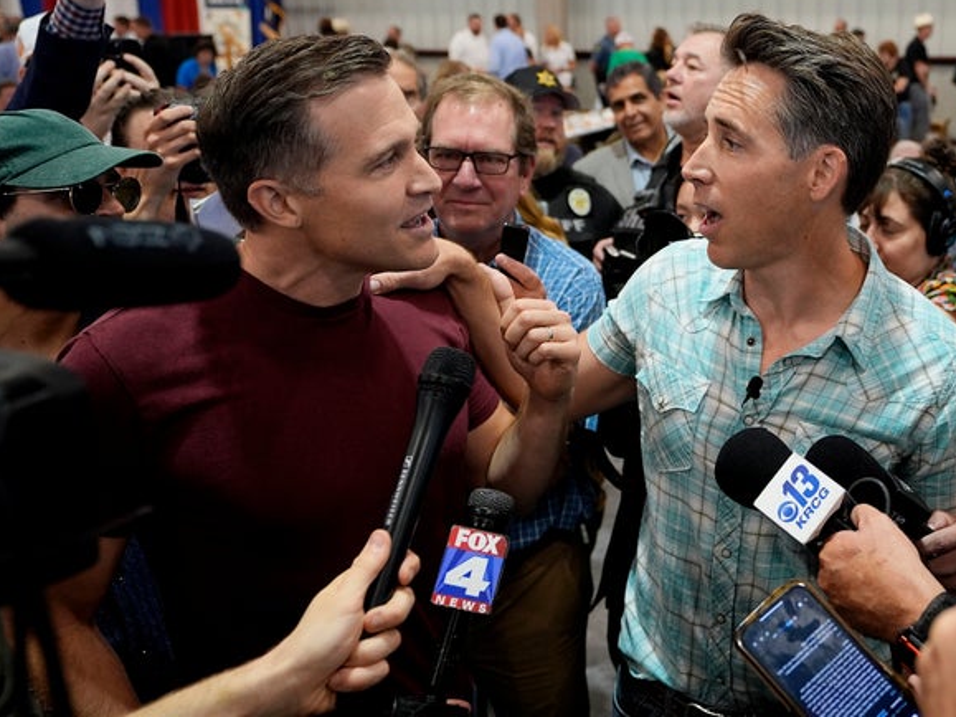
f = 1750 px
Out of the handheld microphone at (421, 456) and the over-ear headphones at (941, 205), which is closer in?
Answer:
the handheld microphone
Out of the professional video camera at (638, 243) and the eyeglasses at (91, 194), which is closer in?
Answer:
the eyeglasses
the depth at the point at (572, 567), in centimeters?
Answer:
approx. 221.9 cm
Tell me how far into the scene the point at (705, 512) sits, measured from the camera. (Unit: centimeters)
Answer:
approx. 183.6 cm
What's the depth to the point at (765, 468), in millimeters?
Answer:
approx. 1641 mm
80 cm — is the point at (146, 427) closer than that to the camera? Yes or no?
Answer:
no
